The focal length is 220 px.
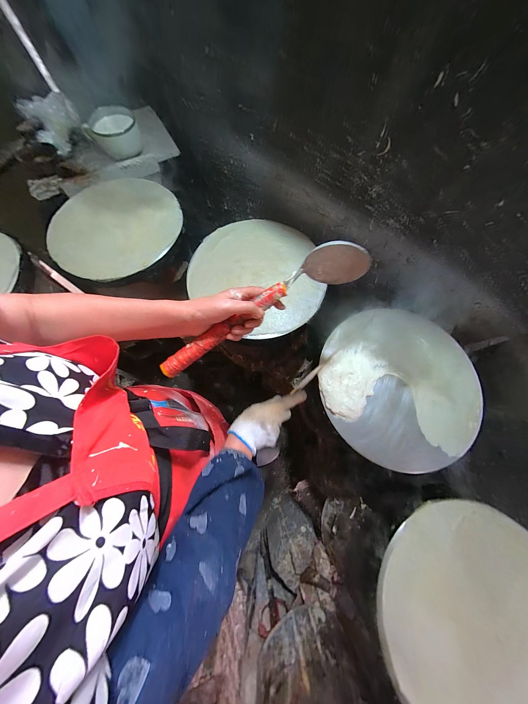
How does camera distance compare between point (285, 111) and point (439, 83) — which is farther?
point (285, 111)

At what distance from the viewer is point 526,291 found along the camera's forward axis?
19.83 inches

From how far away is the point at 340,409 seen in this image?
1.643 feet

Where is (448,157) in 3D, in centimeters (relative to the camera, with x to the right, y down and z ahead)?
(36.5, -38.4, 43.9)

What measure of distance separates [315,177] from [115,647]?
91.0 cm

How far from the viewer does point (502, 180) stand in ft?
1.345

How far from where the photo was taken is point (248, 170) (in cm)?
78.3

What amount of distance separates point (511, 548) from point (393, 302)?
0.636m

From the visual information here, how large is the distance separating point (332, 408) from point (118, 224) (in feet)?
2.594

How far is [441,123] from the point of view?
0.409 m

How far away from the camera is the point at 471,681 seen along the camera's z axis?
1.279ft

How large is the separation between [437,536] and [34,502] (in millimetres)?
666

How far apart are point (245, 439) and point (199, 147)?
1.023m

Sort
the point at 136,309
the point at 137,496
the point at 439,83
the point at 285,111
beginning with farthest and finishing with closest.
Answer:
the point at 285,111 → the point at 439,83 → the point at 136,309 → the point at 137,496

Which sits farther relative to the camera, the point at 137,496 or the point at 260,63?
the point at 260,63

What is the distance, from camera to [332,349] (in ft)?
1.822

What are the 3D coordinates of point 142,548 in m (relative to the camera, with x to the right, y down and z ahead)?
(-0.105, 0.170, 0.193)

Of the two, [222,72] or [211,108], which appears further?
[211,108]

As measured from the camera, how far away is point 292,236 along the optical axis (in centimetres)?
67.0

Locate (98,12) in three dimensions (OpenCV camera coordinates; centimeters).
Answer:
(-47.6, -97.8, 64.1)

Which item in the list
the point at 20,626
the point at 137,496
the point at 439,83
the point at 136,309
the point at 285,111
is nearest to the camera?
the point at 20,626

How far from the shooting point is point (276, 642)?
2.117ft

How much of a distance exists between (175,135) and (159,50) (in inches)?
7.98
